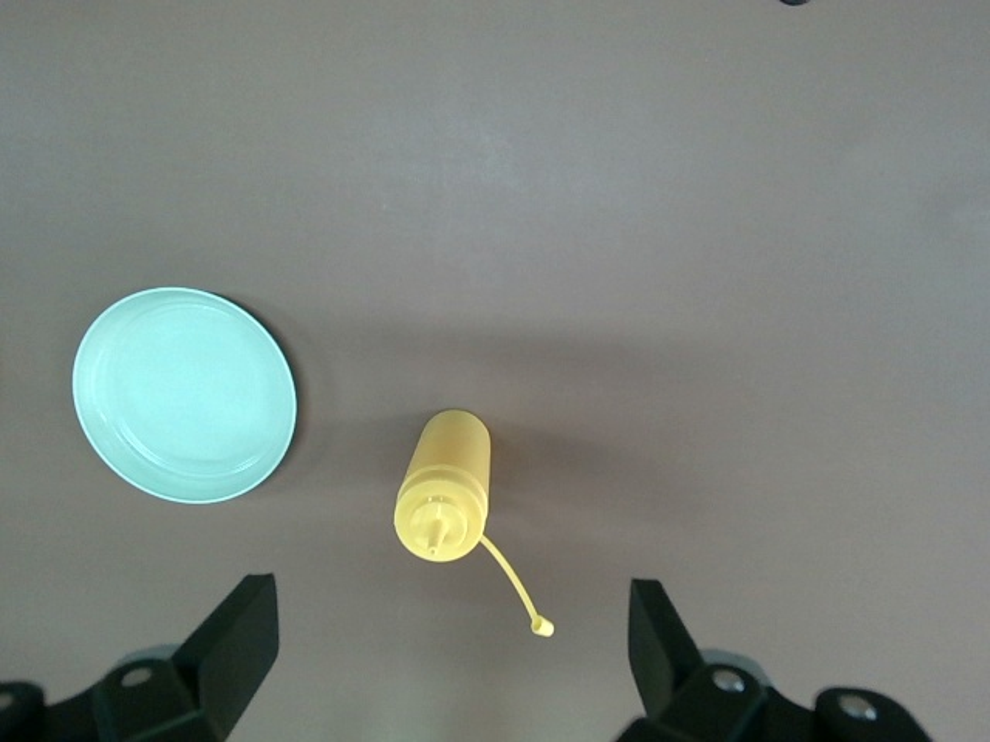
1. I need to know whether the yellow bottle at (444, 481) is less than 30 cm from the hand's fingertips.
Yes
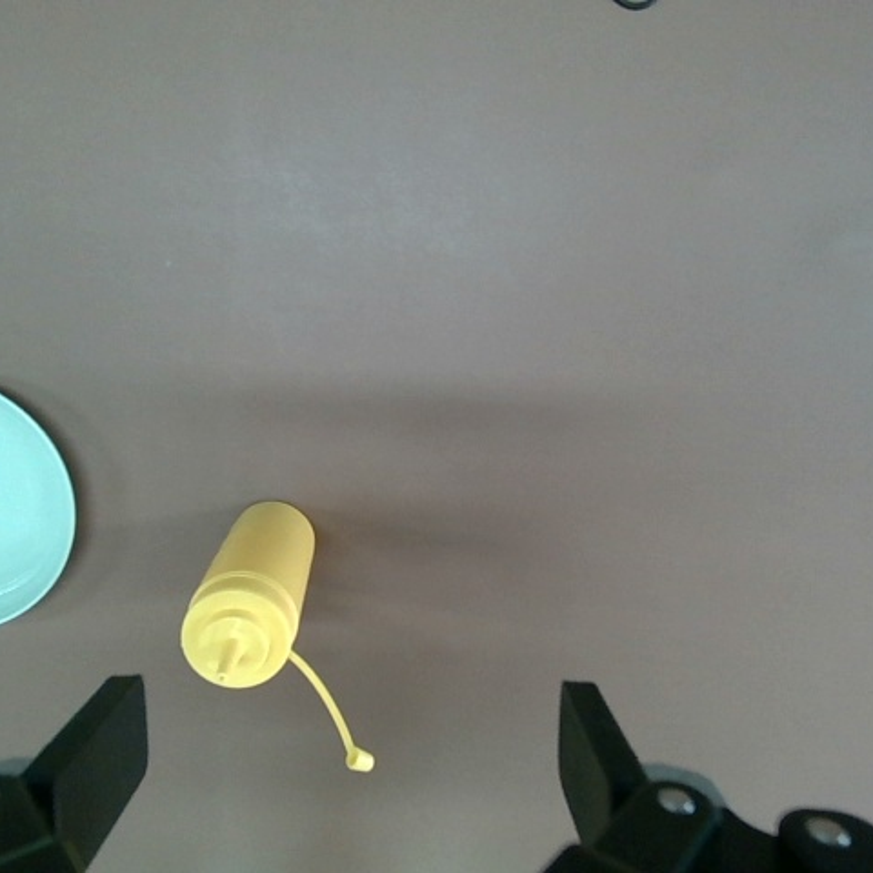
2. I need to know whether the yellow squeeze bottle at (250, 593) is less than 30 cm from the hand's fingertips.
Yes
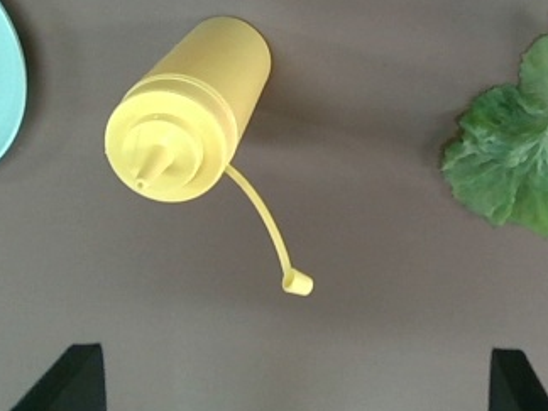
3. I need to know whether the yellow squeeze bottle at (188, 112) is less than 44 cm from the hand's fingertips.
Yes
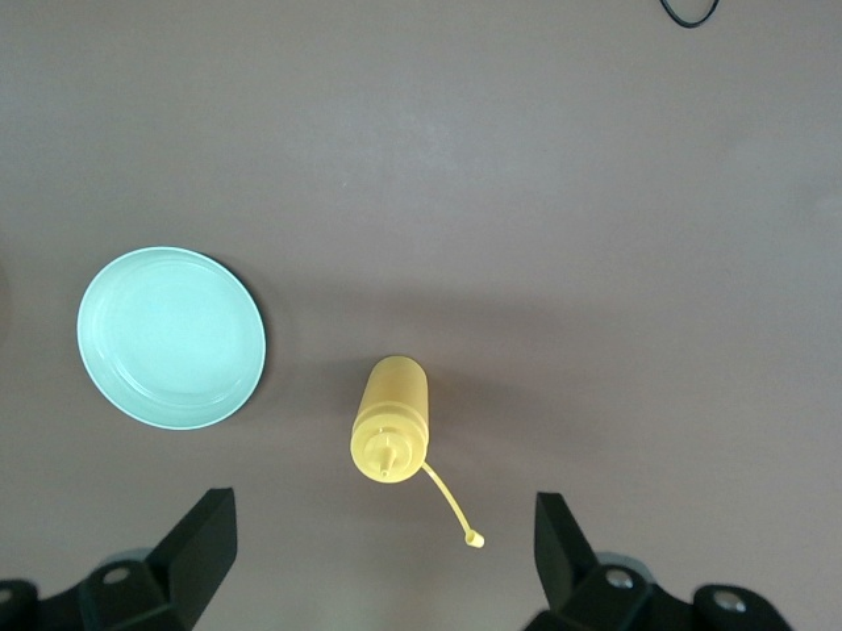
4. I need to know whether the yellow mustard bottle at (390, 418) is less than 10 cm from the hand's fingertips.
No
